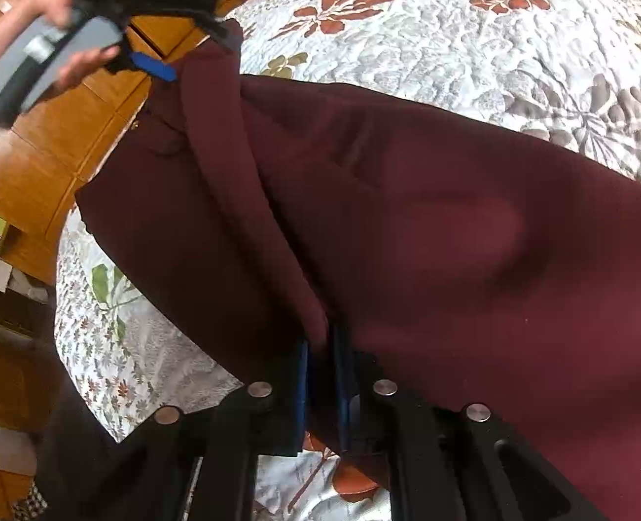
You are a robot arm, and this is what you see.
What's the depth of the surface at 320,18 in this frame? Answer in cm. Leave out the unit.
26.5
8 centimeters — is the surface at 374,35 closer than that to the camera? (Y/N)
N
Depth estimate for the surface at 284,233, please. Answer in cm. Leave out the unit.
14.9
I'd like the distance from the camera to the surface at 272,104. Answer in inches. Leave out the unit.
7.6
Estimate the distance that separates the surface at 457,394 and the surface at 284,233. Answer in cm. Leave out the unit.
10.7
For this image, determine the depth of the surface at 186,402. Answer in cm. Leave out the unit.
14.1
